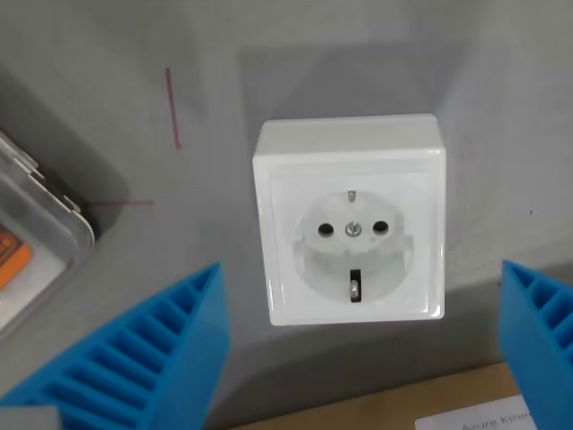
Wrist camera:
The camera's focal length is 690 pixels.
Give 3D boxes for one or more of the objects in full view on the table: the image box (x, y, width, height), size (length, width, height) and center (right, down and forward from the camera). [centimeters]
white power socket: [253, 115, 193, 211], [5.9, 5.9, 5.0], [2.3, -0.1, 24.3] cm

